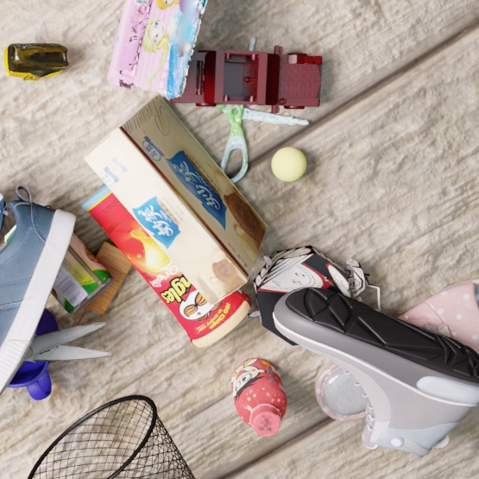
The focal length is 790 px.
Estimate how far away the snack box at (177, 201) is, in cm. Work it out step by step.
Edges: (121, 125), (251, 277)
Actual size across the view: about 21.8 cm
Size in pixels = sqrt((251 - 121)^2 + (277 - 125)^2) = 200 px
Depth = focal length * actual size / size in pixels = 790 * 21.8 / 200 = 86.1 cm
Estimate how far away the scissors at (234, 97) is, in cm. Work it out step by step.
Edges: (219, 163), (321, 79)
Actual size across the view: about 15.3 cm
Size in pixels = sqrt((321 - 219)^2 + (163 - 79)^2) = 132 px
Depth = focal length * actual size / size in pixels = 790 * 15.3 / 132 = 91.6 cm
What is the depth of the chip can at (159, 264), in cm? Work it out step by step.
Edges: (104, 185), (226, 335)
Actual size across the view: about 22.3 cm
Size in pixels = sqrt((226 - 104)^2 + (335 - 185)^2) = 193 px
Depth = focal length * actual size / size in pixels = 790 * 22.3 / 193 = 91.3 cm
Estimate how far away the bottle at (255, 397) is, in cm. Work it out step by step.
Edges: (247, 359), (271, 435)
Actual size across the view: about 9.4 cm
Size in pixels = sqrt((271 - 247)^2 + (435 - 359)^2) = 80 px
Depth = focal length * actual size / size in pixels = 790 * 9.4 / 80 = 92.8 cm
